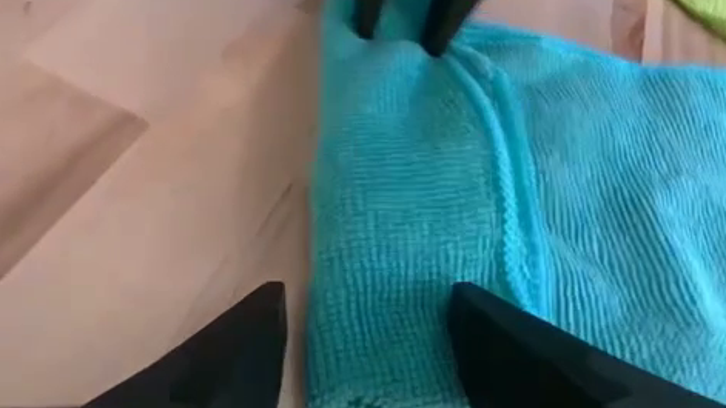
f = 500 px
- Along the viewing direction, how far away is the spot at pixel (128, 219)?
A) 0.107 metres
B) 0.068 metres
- A
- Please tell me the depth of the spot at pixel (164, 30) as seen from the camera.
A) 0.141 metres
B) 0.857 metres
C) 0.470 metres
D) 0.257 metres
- A
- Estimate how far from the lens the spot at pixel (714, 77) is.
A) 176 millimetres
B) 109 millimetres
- A
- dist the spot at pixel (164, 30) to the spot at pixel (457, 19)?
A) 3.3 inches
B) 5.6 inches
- A
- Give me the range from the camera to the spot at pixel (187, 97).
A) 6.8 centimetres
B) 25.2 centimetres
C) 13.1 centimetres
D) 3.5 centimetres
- C
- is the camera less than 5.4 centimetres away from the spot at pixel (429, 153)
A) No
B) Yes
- A
